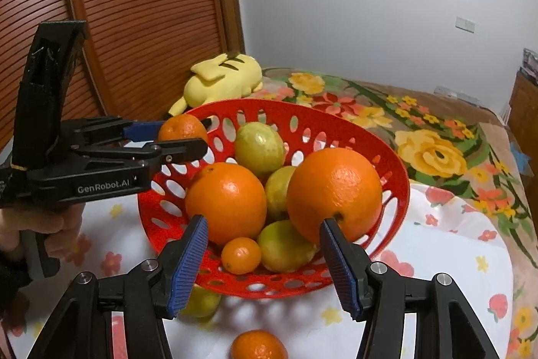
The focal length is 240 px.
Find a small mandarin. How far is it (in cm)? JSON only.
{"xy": [240, 256], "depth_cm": 17.8}
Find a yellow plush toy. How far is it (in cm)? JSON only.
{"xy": [224, 79], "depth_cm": 93.7}
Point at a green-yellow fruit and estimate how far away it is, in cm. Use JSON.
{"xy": [202, 303], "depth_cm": 16.4}
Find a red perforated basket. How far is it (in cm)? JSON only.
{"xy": [350, 135], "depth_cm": 25.1}
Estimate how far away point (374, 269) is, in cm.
7.3
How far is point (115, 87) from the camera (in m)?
0.689
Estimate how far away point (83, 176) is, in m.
0.102
